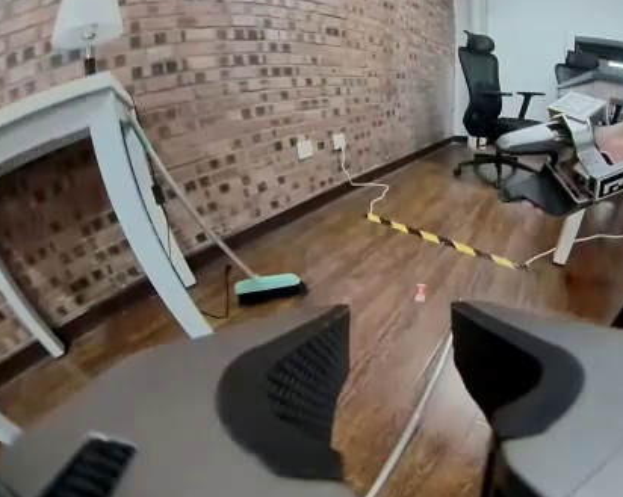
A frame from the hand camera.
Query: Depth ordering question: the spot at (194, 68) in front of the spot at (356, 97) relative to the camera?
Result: yes
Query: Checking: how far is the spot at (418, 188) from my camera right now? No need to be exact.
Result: It's roughly 4 feet from the lens.
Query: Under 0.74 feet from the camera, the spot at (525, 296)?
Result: no
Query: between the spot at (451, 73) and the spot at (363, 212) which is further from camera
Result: Probably the spot at (451, 73).
